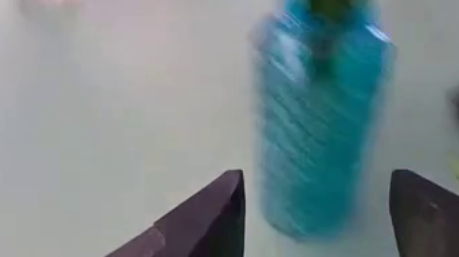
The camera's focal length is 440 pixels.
Question: In a straight line, how far is the blue vase near 317,105 from the fingertips? In millimeters, please. No need to be exact. Digits only.
Answer: 65

